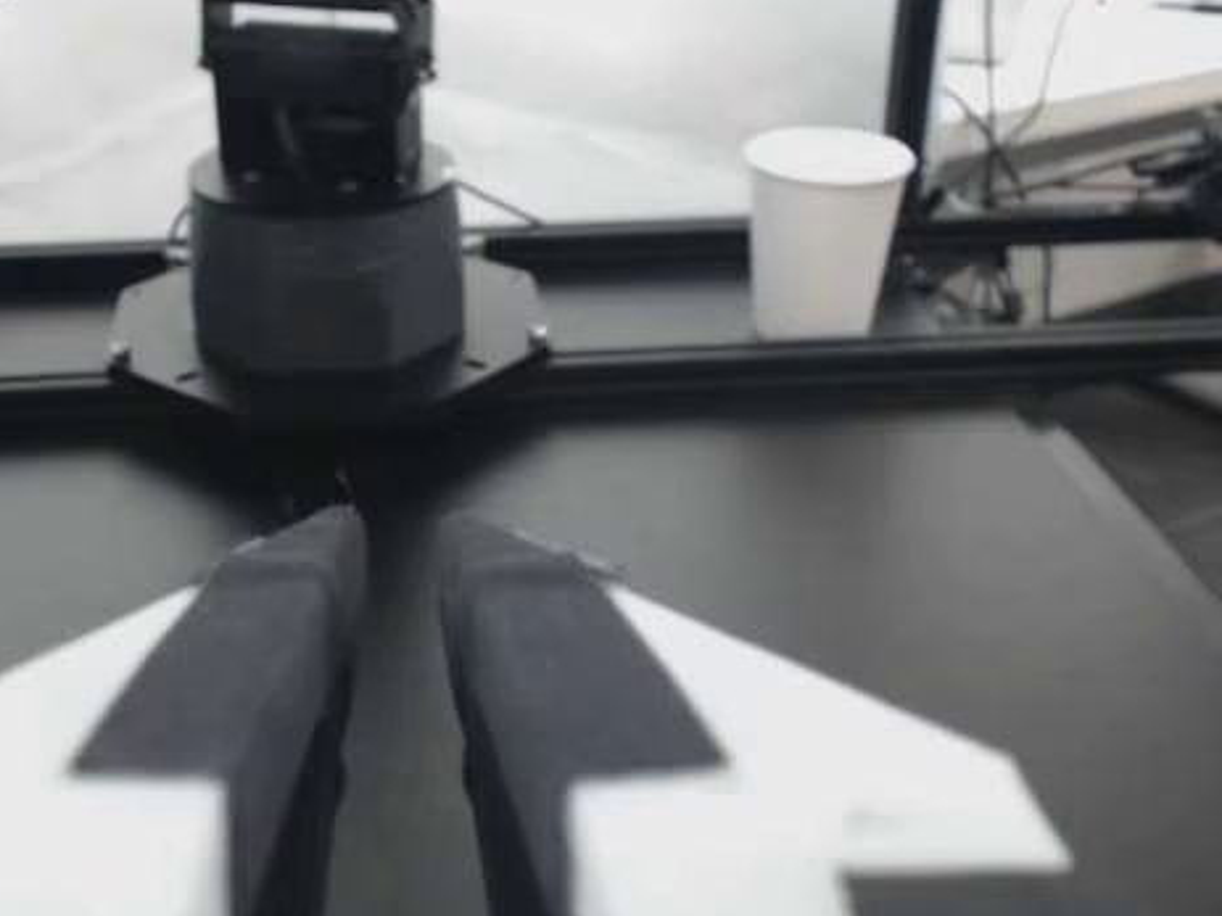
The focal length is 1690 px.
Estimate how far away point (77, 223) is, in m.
1.00
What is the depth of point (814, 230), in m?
0.74
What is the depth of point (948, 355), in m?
0.74
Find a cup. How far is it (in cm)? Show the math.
Location: (827, 186)
Endpoints: (753, 233), (890, 233)
Apparent size = 890 - 753 = 137 px
True size ≈ 6.0 cm
Distance from the camera = focal length * true size / apparent size = 1690 * 6.0 / 137 = 74.0 cm
